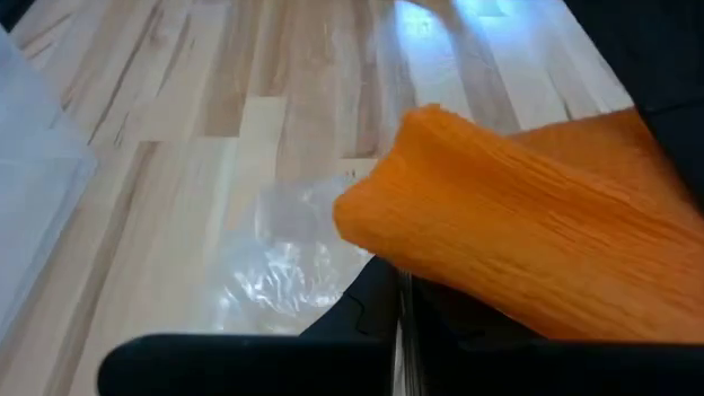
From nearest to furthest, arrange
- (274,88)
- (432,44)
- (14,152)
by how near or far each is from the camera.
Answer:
(14,152)
(274,88)
(432,44)

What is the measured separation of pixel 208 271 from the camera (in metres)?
0.261

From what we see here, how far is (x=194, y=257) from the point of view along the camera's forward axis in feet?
0.873

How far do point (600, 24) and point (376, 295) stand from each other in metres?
0.073

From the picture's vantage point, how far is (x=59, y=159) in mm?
287

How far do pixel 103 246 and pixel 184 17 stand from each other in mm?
301

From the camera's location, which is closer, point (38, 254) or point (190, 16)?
point (38, 254)

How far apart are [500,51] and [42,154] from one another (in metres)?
0.446

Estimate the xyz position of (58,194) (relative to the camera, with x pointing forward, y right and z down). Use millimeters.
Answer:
(292, -237, -3)

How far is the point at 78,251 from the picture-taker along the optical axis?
26.6 cm

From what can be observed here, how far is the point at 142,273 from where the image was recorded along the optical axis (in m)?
0.258

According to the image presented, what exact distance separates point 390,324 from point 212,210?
253 mm

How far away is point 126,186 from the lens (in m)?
0.299

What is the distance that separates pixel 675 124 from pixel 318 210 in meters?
0.239

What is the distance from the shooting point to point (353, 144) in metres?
0.330

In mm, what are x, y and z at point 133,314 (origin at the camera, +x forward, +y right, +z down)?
(242, -147, 78)

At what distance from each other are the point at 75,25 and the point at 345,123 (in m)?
0.346

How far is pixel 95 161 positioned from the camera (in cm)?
31.1

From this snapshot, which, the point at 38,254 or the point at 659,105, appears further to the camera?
the point at 38,254

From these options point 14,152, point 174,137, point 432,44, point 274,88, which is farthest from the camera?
point 432,44

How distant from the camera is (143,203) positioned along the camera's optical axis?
0.953 feet

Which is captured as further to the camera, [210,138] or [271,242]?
[210,138]

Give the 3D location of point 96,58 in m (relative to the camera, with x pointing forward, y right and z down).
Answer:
(0.388, -0.273, -0.149)
